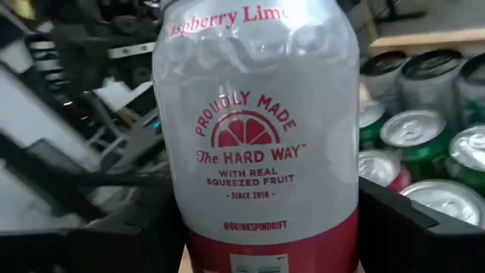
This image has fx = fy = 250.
Operator: A person stands in front of the camera, facing it. Which of their hands, right or left, is nearer to the silver lid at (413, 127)?
A) right
B) left
Robot: B)
Operator: If the silver lid were slid straight up to the top edge of the photo, would it still be in the right half?
A) yes
B) no
Robot: A)
